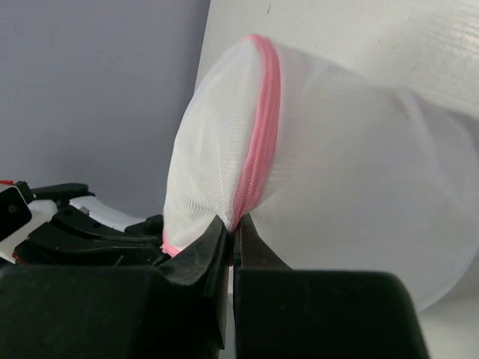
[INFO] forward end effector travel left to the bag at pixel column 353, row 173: 5.0cm
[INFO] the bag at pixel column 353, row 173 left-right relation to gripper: right
